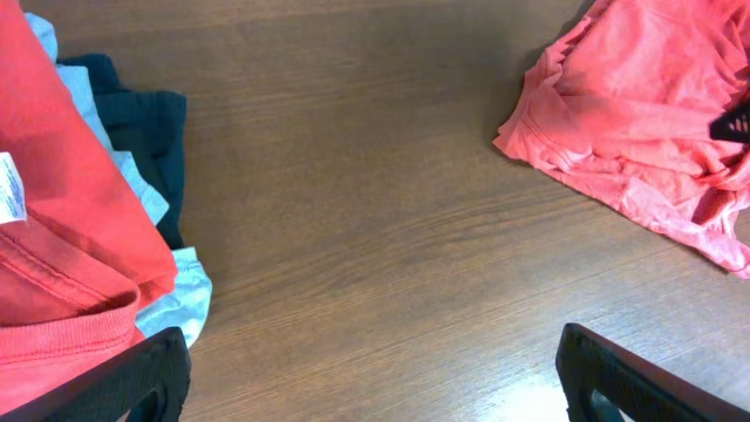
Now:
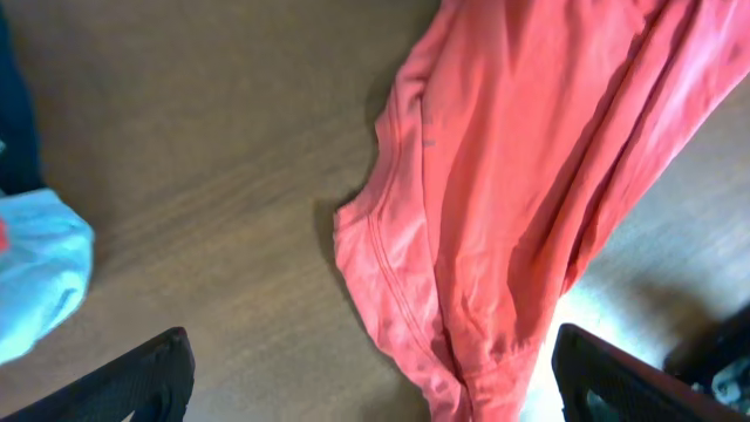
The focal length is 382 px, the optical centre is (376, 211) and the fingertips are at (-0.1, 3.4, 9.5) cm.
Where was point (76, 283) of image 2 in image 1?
[195, 329]
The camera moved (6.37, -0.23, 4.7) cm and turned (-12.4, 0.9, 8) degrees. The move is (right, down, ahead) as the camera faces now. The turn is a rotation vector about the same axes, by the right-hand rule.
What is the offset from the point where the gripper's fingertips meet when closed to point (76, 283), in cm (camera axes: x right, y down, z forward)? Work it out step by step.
Same point in image 1: (195, 329)
Lens distortion: small
Corrected for the turn = (195, 329) rotated by (12.4, -0.9, -8) degrees = (208, 267)
Parallax in x = 208 - 76 = 132 px
Pixels from centre = 208 - 376 = -168 px
Depth = (focal length · move right - pixels from centre · move ahead) / parallax = (382 · 6.37 - (-168) · 4.7) / 132 = (2433.34 - (-789.6)) / 132 = 3222.94 / 132 = 24.4 cm
Right of the camera ≈ -19.4 cm
Down from the camera ≈ 4.6 cm
From the fingertips = (right, down, depth) - fingertips = (-19.4, 4.6, 24.4) - (-0.1, 3.4, 9.5) = (-19.3, 1.2, 14.9) cm
Between the fingers? no
